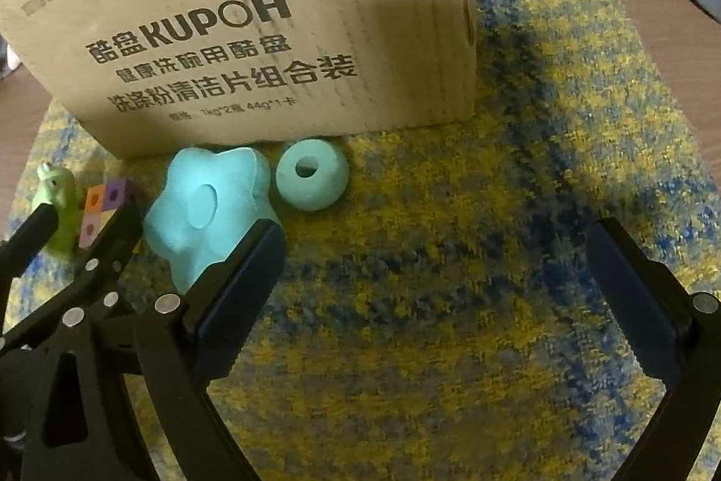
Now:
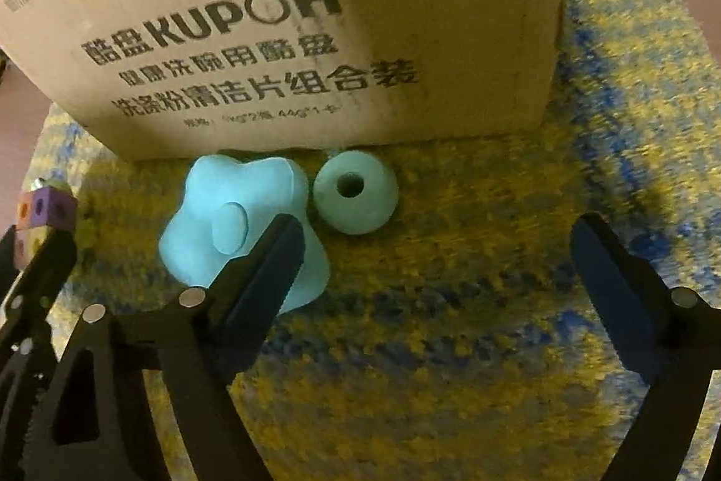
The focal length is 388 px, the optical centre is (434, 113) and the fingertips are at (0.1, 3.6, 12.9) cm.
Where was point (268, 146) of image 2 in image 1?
[239, 138]
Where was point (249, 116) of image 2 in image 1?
[223, 108]
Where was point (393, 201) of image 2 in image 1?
[343, 182]
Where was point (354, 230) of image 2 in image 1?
[310, 207]
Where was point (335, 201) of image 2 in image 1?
[294, 181]
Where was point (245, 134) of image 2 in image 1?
[220, 126]
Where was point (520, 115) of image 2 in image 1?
[451, 105]
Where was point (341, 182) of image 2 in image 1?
[299, 165]
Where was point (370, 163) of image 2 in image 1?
[325, 149]
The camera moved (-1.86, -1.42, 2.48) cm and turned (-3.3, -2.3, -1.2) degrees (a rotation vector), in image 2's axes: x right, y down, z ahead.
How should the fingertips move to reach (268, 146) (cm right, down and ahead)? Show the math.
In image 1: (239, 138)
Lens distortion: large, but it has little effect on this depth
Without the rotation = (239, 138) rotated by (3.3, 2.3, 1.2) degrees = (258, 112)
Parallax in y = 112 - 146 = -34 px
Pixels from centre = 112 - 113 = -1 px
Depth = (focal length × move down - pixels from centre × move ahead) / parallax = (388 × (-1.42) - (-1) × 2.48) / (-34) = (-550.96 - (-2.48)) / (-34) = -548.48 / (-34) = 16.1 cm
Right of the camera ≈ -7.4 cm
Down from the camera ≈ 1.5 cm
Offset = (right, down, depth) - fingertips = (-7.4, 1.5, 16.1) - (0.1, 3.6, 12.9) = (-7.5, -2.1, 3.2) cm
Between the fingers? no
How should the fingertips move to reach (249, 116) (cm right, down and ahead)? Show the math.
In image 1: (223, 108)
Lens distortion: large, but it has little effect on this depth
Without the rotation = (223, 108) rotated by (3.3, 2.3, 1.2) degrees = (243, 82)
Parallax in y = 82 - 116 = -34 px
Pixels from centre = 82 - 113 = -31 px
Depth = (focal length × move down - pixels from centre × move ahead) / parallax = (388 × (-1.42) - (-31) × 2.48) / (-34) = (-550.96 - (-76.88)) / (-34) = -474.08 / (-34) = 13.9 cm
Right of the camera ≈ -7.2 cm
Down from the camera ≈ 0.1 cm
Offset = (right, down, depth) - fingertips = (-7.2, 0.1, 13.9) - (0.1, 3.6, 12.9) = (-7.3, -3.5, 1.0) cm
Between the fingers? no
